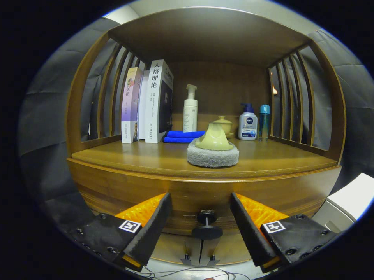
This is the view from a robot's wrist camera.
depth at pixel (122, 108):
29 cm
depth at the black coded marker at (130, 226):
6 cm
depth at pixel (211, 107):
46 cm
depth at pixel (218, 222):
13 cm
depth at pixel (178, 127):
48 cm
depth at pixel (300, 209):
11 cm
